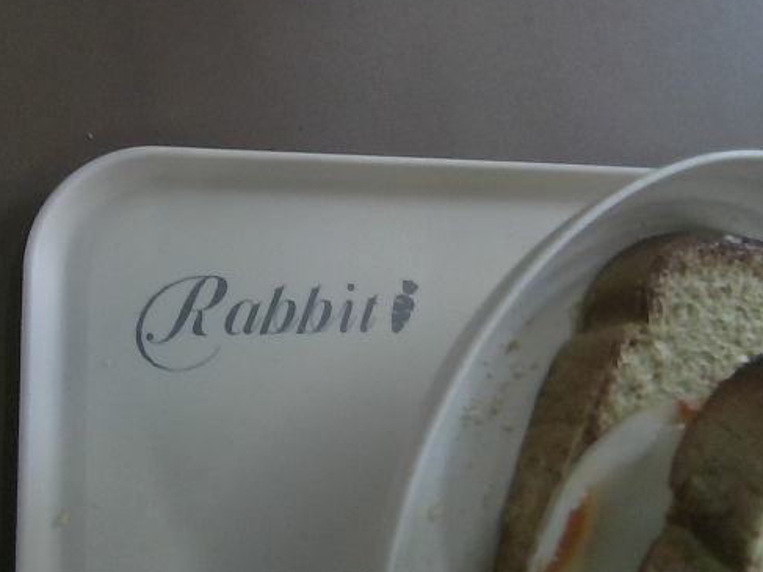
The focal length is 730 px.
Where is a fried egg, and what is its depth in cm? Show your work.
Pixel: (603, 513)
Edges: (565, 481), (663, 525)
Apparent size = √((663 − 565)² + (525 − 481)²) = 107 px
True size ≈ 2.2 cm
Depth = focal length × true size ÷ apparent size = 730 × 2.2 ÷ 107 = 15.0 cm
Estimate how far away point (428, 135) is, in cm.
25.3
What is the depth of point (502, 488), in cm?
17.0
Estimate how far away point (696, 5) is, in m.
0.298
